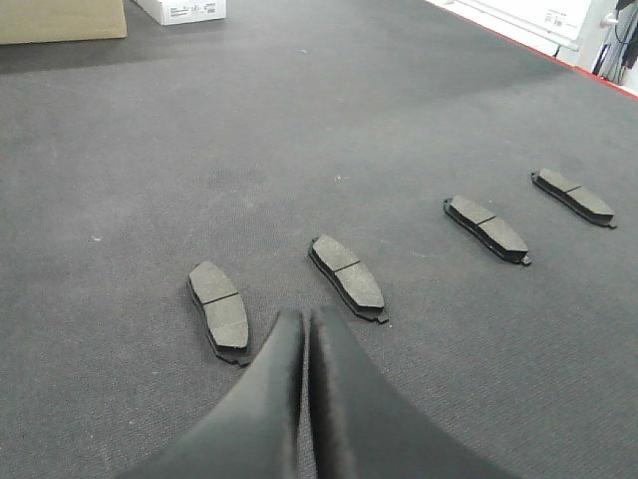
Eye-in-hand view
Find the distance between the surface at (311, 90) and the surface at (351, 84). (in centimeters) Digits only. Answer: 7.5
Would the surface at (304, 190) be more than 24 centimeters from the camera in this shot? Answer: Yes.
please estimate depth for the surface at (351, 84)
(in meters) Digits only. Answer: 0.811
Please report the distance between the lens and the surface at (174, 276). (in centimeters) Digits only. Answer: 44.4
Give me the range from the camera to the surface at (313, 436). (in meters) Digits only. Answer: 0.094
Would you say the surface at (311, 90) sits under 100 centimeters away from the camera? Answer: Yes.
